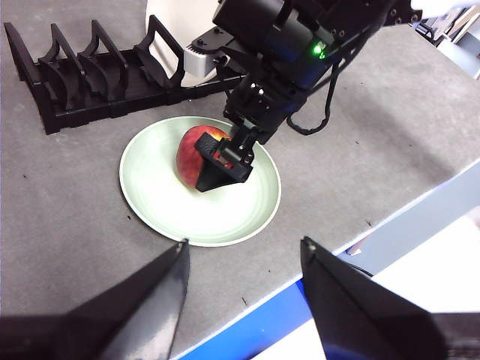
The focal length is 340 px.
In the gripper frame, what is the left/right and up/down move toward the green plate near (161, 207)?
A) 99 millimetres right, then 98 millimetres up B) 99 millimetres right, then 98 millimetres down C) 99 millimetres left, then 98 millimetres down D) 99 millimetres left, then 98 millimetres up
C
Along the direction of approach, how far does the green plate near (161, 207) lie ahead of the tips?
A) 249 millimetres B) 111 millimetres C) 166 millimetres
A
